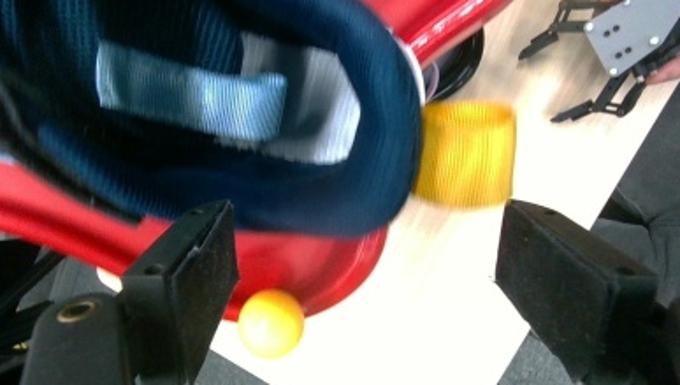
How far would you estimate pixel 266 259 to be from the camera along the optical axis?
0.184 metres

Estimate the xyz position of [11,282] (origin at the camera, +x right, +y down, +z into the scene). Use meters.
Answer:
(-1.046, 0.285, 1.168)

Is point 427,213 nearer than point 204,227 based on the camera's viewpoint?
No

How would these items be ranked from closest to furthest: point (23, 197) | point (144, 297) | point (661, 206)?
point (144, 297) < point (23, 197) < point (661, 206)

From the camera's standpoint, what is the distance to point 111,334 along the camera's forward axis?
56mm

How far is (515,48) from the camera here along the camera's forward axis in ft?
1.508

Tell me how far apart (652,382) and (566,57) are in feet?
1.576

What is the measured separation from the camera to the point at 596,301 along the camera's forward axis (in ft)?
0.219

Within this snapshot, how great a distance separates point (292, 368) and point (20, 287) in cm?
112.6

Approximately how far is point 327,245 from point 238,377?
52.04 inches

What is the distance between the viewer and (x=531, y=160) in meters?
0.466

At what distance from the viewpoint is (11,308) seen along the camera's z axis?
45.95 inches

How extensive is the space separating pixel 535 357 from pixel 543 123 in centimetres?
94.1

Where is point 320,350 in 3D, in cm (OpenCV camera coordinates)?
(-2.8, 22.2, 53.0)

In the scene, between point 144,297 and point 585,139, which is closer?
point 144,297

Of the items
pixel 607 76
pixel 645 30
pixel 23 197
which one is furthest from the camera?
pixel 607 76

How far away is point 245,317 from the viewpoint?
0.165 meters

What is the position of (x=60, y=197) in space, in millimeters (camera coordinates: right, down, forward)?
(-115, 2, 152)

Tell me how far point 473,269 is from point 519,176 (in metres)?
0.128

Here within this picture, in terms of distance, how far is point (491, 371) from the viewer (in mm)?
492

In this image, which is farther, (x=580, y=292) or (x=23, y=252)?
(x=23, y=252)

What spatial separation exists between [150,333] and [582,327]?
0.255ft

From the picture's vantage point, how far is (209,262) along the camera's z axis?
8.0cm
